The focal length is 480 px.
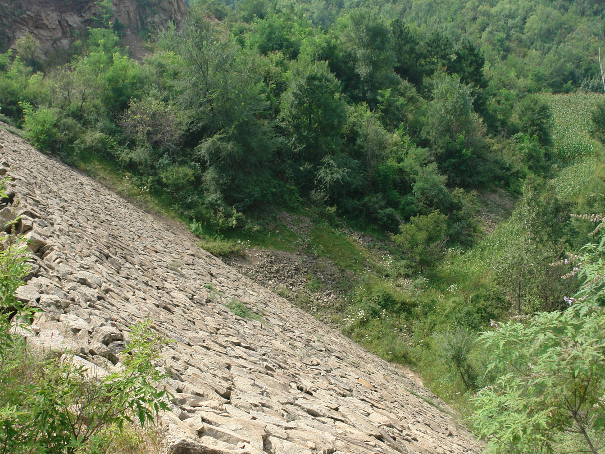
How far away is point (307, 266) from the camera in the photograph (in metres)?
17.9

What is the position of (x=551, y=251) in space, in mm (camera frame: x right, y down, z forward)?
(7914, 800, 15395)

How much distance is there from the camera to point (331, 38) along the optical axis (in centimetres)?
3288

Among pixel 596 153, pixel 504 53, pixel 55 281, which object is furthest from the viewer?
pixel 504 53

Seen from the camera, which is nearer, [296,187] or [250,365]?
[250,365]

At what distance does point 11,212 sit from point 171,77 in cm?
1638

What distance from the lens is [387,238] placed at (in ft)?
72.3

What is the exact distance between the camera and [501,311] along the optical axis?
16678 millimetres

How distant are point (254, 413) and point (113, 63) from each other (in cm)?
2192

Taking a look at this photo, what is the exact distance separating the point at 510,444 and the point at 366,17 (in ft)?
111

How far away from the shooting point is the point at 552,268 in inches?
601

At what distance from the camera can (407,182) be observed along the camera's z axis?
25.2 meters

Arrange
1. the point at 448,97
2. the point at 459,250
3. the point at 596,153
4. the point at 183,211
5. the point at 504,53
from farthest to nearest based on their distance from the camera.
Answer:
the point at 504,53 → the point at 596,153 → the point at 448,97 → the point at 459,250 → the point at 183,211

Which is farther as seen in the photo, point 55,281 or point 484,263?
point 484,263

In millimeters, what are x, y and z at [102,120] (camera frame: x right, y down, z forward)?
(-8301, -4407, 19795)

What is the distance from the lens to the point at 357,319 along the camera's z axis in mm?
15474

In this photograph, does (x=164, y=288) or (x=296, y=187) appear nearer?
(x=164, y=288)

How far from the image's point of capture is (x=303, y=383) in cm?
739

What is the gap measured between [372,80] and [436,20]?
41.0 m

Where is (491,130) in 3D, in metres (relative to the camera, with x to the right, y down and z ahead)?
(14.59, -7.44, 37.95)

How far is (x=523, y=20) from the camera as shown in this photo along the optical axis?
250 ft

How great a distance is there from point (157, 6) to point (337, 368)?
37575mm

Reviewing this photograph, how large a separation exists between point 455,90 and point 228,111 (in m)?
17.3
